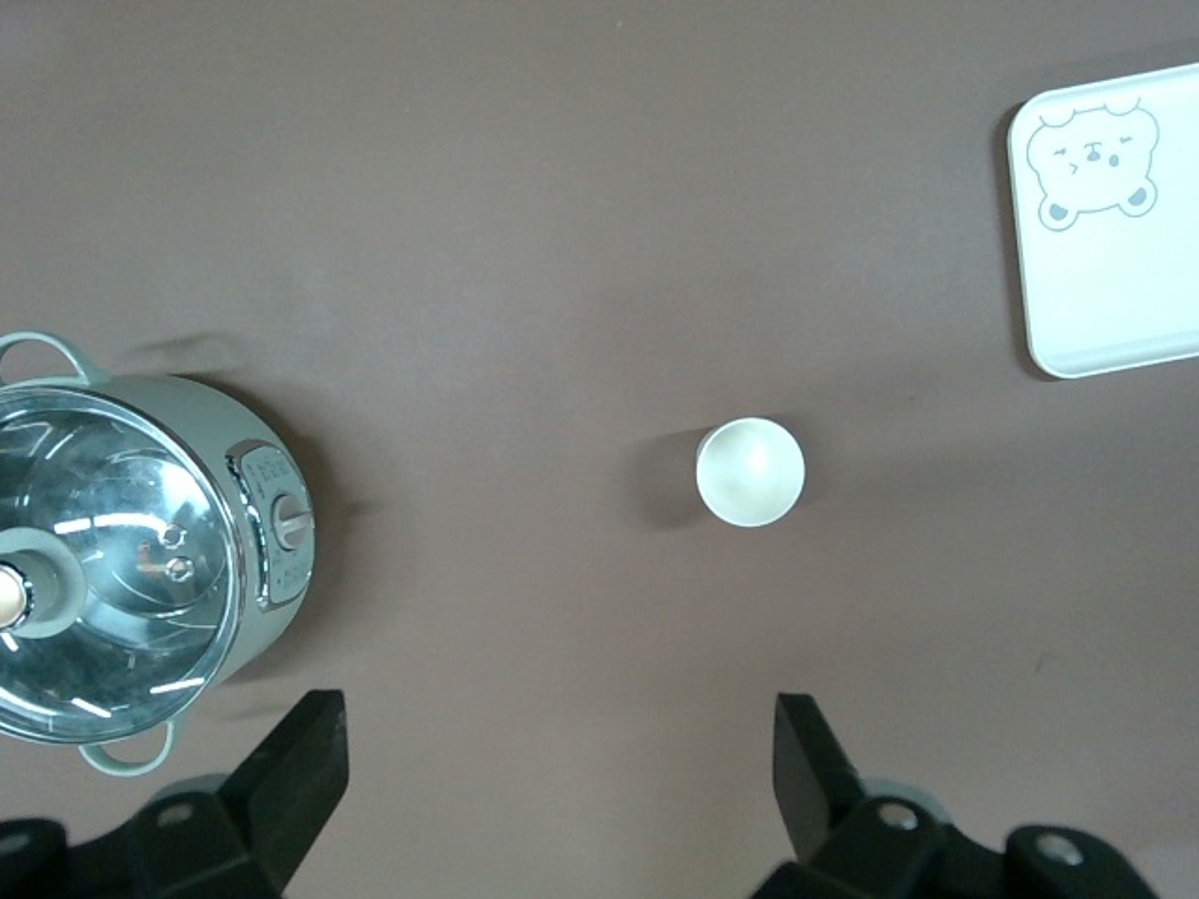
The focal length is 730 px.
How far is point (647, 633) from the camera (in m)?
0.616
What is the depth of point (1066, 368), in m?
0.580
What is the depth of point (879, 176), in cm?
56.9
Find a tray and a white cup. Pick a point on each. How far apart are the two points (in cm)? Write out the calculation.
Tray: at (1100, 154), depth ~ 56.4 cm
White cup: at (752, 469), depth ~ 52.4 cm
Offset across the image ~ 37.4 cm
Depth offset = 56.4 - 52.4 = 4.0 cm
Total distance = sqrt(offset across the image**2 + depth offset**2) = sqrt(37.4**2 + 4.0**2) = 37.6 cm
